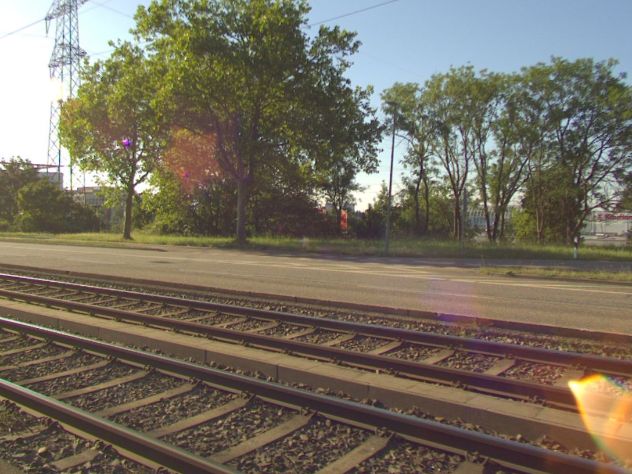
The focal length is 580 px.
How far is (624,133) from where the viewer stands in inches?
1698

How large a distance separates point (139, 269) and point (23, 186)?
58507 millimetres

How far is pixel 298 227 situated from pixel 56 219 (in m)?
24.8

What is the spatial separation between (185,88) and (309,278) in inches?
634

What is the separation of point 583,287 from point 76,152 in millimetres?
28946

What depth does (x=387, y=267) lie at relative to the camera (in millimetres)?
19968

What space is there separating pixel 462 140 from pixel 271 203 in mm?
16882

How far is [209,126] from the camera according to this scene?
114ft

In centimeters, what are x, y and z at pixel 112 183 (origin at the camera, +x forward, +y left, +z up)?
(3362, 1227, 313)

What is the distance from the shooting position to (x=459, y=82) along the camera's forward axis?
163 ft

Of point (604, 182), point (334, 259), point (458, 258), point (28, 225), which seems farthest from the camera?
point (28, 225)

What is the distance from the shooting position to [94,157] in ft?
116

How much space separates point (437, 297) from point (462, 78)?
4040 cm

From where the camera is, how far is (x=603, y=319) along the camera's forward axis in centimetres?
935

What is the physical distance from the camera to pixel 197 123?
3198cm

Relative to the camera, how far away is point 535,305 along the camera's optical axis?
10.8 meters

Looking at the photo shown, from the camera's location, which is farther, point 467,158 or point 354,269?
point 467,158

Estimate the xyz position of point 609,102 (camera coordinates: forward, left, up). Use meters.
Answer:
(44.07, -20.87, 9.48)

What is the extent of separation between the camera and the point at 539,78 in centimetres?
4740

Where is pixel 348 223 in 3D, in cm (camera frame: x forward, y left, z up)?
(5090, -274, 116)

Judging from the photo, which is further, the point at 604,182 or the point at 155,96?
the point at 604,182

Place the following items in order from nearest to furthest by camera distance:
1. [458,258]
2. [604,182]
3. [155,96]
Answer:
[458,258] → [155,96] → [604,182]

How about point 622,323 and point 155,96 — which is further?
point 155,96
